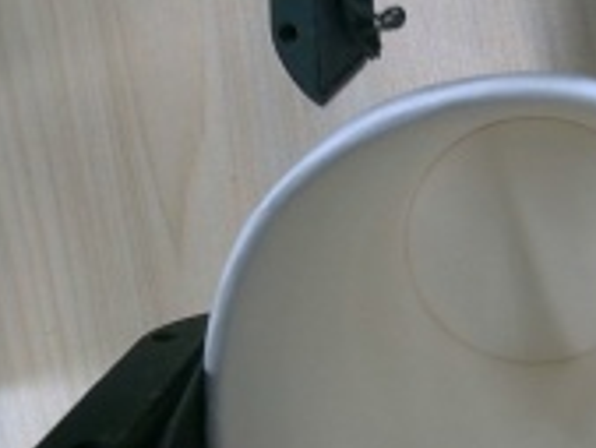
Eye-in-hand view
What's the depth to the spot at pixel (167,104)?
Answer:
About 24.7 cm.
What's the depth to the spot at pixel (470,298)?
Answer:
About 14.8 cm.
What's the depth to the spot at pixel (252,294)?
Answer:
About 8.5 cm.
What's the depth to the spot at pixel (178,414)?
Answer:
About 7.8 cm.
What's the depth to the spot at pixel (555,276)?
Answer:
About 13.9 cm.
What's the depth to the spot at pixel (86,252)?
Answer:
About 25.9 cm.
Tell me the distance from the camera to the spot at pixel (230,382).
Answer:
About 8.5 cm.
